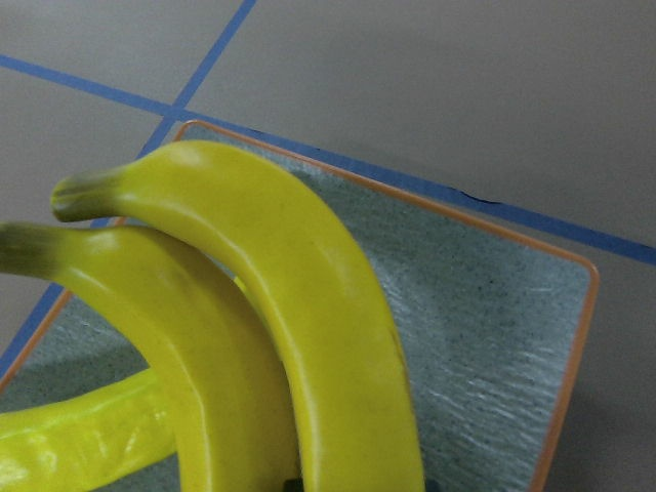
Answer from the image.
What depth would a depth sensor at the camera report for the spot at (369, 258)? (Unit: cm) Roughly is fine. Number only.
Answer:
21
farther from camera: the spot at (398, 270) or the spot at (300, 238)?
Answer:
spot at (398, 270)
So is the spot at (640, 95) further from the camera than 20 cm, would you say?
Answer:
Yep.
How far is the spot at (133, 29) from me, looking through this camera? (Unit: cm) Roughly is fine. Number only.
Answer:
38
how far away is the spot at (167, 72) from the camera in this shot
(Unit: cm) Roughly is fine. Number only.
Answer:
35
